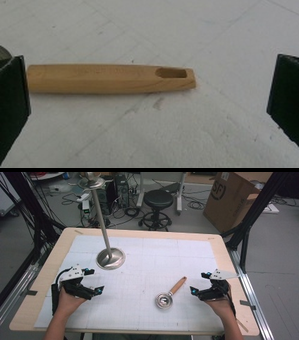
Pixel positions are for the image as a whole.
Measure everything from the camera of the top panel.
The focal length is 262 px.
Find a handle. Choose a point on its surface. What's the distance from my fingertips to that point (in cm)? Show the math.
Where the fingertips would meet: pixel (140, 70), depth ≈ 11.2 cm
Handle: pixel (108, 78), depth ≈ 17.6 cm
Forward = object depth - fingertip depth = 17.6 - 11.2 = 6.4 cm
Right of the fingertips ≈ -1.6 cm
Down from the fingertips ≈ 0.9 cm
Distance = sqrt(forward^2 + right^2 + down^2) = sqrt(6.4^2 + (-1.6)^2 + 0.9^2) = 6.7 cm
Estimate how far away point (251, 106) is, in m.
0.176
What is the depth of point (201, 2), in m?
0.251
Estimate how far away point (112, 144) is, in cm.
16.2
